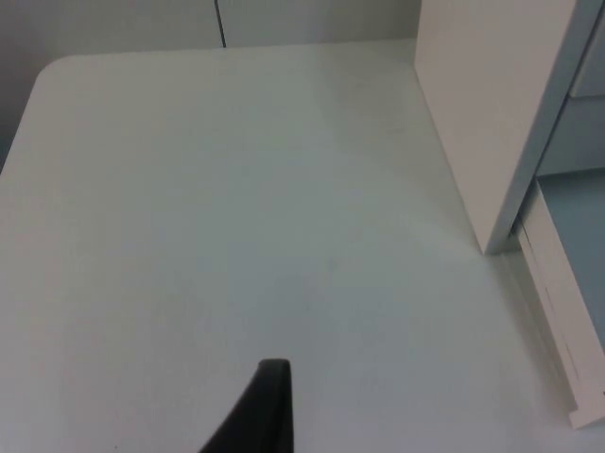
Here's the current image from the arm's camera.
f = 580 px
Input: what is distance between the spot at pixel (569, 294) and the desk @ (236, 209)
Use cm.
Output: 29.0
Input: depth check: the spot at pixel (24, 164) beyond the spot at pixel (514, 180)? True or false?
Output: true
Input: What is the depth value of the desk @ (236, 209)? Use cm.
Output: 54.1
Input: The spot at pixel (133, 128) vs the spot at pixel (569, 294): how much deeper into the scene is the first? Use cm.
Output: 20.3
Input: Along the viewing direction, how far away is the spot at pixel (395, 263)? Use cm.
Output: 49.9
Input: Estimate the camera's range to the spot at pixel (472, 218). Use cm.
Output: 51.7
